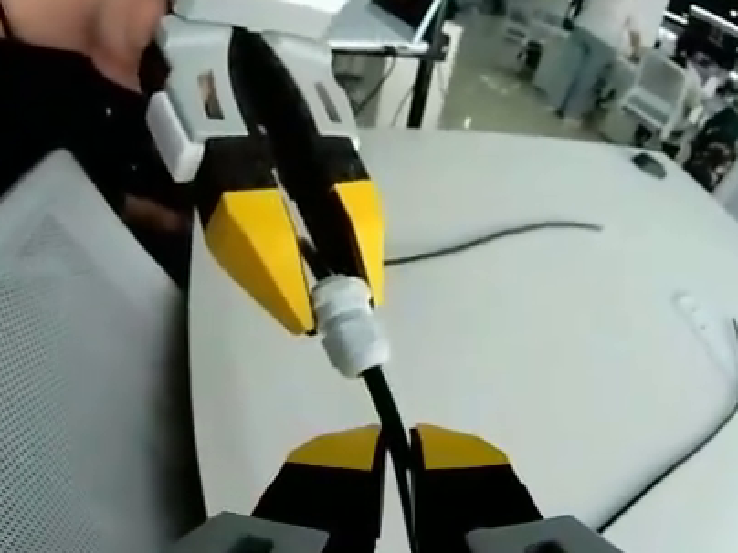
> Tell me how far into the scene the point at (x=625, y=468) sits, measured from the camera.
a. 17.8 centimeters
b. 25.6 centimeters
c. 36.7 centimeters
b. 25.6 centimeters
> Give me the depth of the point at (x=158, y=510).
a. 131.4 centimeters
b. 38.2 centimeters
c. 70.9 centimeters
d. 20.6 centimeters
d. 20.6 centimeters
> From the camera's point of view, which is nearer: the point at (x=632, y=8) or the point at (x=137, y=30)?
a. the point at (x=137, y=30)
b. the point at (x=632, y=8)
a. the point at (x=137, y=30)
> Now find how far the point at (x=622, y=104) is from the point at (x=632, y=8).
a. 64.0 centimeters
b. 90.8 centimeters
b. 90.8 centimeters
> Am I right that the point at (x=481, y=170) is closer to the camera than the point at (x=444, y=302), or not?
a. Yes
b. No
b. No
